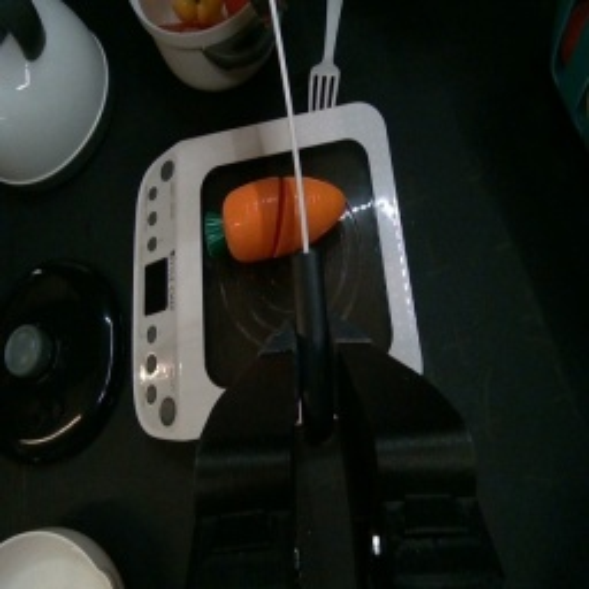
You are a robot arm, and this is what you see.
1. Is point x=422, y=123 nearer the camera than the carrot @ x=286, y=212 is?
No.
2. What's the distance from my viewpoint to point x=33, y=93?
231 mm.
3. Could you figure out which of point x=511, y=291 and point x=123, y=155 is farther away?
Point x=123, y=155.
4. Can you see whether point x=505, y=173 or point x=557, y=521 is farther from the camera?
Point x=505, y=173.
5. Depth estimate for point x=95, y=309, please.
224 mm.
